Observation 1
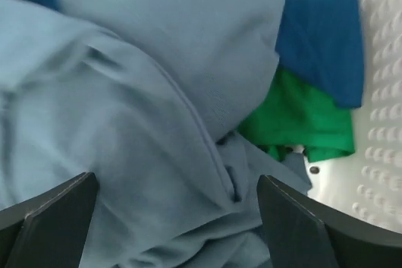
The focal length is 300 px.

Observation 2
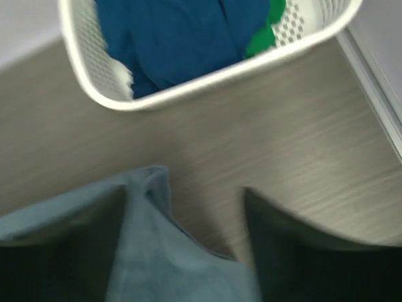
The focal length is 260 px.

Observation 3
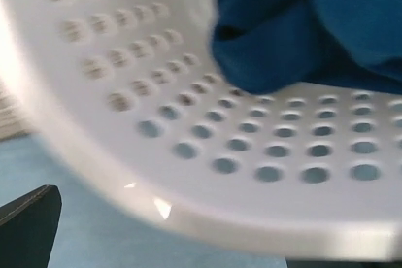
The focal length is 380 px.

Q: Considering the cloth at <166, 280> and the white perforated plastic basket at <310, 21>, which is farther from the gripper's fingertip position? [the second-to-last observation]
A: The white perforated plastic basket.
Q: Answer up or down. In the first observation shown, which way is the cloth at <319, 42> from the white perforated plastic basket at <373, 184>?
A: Up.
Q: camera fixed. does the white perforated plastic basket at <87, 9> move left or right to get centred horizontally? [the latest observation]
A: Right.
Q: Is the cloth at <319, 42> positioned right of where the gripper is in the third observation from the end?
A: Yep.
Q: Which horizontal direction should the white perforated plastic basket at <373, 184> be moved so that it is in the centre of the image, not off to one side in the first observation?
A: Left.
